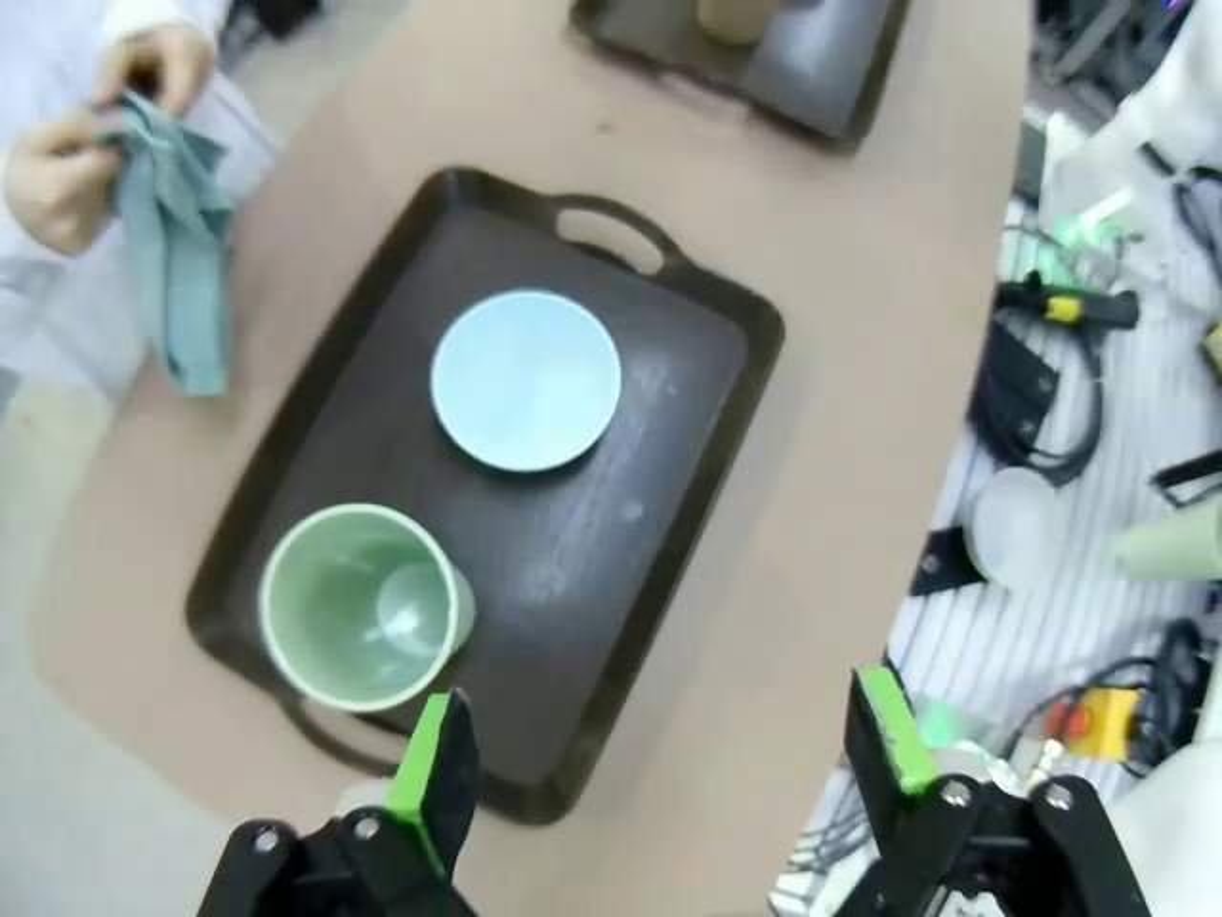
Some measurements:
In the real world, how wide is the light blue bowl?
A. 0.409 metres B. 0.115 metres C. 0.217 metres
B. 0.115 metres
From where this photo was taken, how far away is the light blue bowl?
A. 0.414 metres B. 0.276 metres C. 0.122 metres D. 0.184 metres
A. 0.414 metres
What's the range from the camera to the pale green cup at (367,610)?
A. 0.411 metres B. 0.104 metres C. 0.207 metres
A. 0.411 metres
